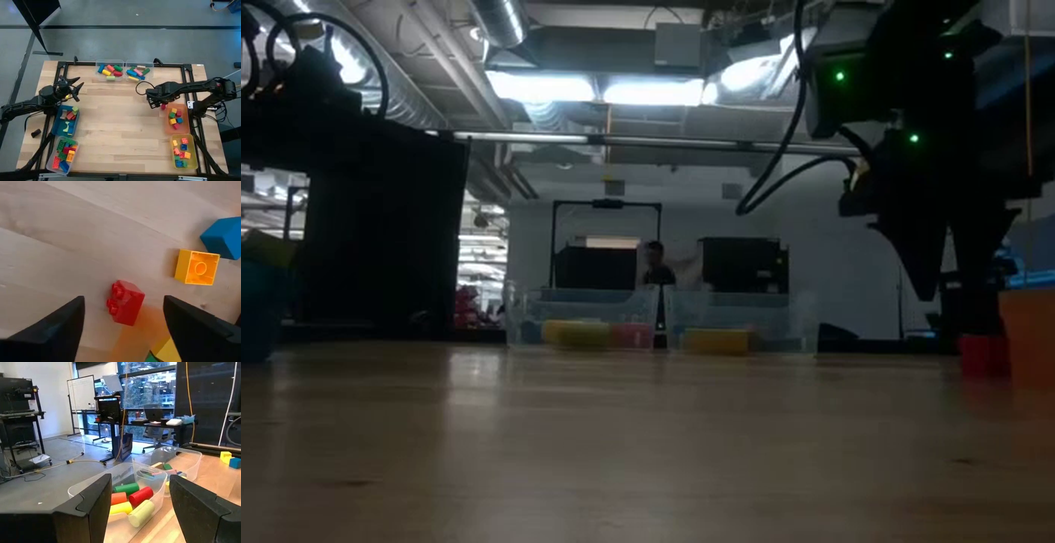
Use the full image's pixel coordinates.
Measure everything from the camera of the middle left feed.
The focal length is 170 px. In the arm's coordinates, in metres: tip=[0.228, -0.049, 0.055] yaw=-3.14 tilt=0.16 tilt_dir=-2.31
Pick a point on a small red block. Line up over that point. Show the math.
Small red block: pixel (124, 302)
Where the gripper would land: (116, 278)
Error right in the picture ≈ 0.004 m
Error up in the picture ≈ -0.014 m
Picture right, in the arm's axes = (cos(yaw), sin(yaw)) = (cos(-3.14), sin(-3.14)) = (-1.000, -0.002)
Picture up, in the arm's axes = (-sin(yaw), cos(yaw)) = (0.002, -1.000)
Move = error right · picture right + error up · picture up = 0.004 · (-1.000, -0.002) + (-0.014) · (0.002, -1.000) = (-0.004, 0.014) m
Target = tip + move = (0.228, -0.049) + (-0.004, 0.014) = (0.224, -0.035) m
Distance to move = √((-0.004)² + 0.014²) = 0.015 m
Already lined up (within 0.02 m)? 0.015 < 0.02, so yes
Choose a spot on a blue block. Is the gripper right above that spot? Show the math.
Blue block: pixel (229, 235)
Where the gripper would land: (116, 278)
Error right in the picture ≈ 0.101 m
Error up in the picture ≈ 0.044 m
Picture right, in the arm's axes = (cos(yaw), sin(yaw)) = (cos(-3.14), sin(-3.14)) = (-1.000, -0.002)
Picture up, in the arm's axes = (-sin(yaw), cos(yaw)) = (0.002, -1.000)
Move = error right · picture right + error up · picture up = 0.101 · (-1.000, -0.002) + 0.044 · (0.002, -1.000) = (-0.101, -0.044) m
Target = tip + move = (0.228, -0.049) + (-0.101, -0.044) = (0.127, -0.093) m
Distance to move = √((-0.101)² + (-0.044)²) = 0.110 m
Lined up (within 0.02 m)? 0.110 ≥ 0.02, so no
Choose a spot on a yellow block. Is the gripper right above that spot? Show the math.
Yellow block: pixel (197, 266)
Where the gripper would land: (116, 278)
Error right in the picture ≈ 0.079 m
Error up in the picture ≈ 0.014 m
Picture right, in the arm's axes = (cos(yaw), sin(yaw)) = (cos(-3.14), sin(-3.14)) = (-1.000, -0.002)
Picture up, in the arm's axes = (-sin(yaw), cos(yaw)) = (0.002, -1.000)
Move = error right · picture right + error up · picture up = 0.079 · (-1.000, -0.002) + 0.014 · (0.002, -1.000) = (-0.079, -0.014) m
Target = tip + move = (0.228, -0.049) + (-0.079, -0.014) = (0.149, -0.063) m
Distance to move = √((-0.079)² + (-0.014)²) = 0.080 m
Lined up (within 0.02 m)? 0.080 ≥ 0.02, so no
